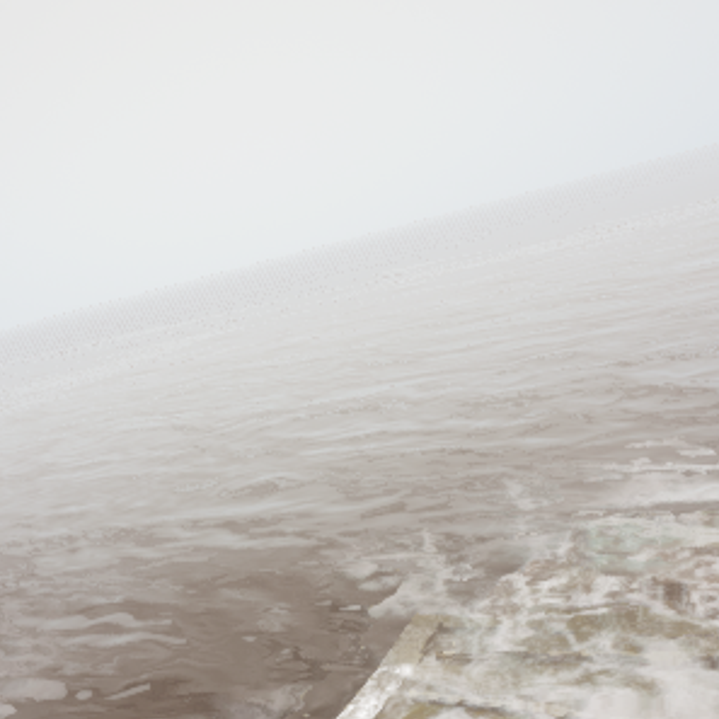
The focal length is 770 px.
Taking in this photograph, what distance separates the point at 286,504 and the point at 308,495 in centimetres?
82

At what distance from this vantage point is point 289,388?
140ft

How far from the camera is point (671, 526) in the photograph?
51.9 ft

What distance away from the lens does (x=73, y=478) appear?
32.5m

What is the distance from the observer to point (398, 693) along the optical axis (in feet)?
36.3

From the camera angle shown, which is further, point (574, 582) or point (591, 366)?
point (591, 366)

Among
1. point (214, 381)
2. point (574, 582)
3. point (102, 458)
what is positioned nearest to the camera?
point (574, 582)

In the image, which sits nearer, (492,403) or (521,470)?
(521,470)

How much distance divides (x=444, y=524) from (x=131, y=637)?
787cm

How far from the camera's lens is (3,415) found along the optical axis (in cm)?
6153

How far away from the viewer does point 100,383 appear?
67.7m

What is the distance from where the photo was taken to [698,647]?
36.9 feet

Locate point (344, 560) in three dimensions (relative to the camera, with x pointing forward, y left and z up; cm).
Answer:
(1814, 45, -478)

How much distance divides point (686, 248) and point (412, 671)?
58.0m

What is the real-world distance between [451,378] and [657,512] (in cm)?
1901

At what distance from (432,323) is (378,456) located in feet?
99.0

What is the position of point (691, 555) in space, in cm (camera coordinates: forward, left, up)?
(1440, -553, -346)

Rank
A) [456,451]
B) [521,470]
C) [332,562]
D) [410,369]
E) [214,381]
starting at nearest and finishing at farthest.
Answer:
[332,562] < [521,470] < [456,451] < [410,369] < [214,381]

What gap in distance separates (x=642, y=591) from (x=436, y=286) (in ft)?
227

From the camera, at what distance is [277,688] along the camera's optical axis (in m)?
13.2

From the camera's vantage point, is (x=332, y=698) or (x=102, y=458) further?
(x=102, y=458)

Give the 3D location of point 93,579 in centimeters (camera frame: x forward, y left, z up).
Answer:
(1994, 731, -609)

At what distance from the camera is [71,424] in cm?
4774
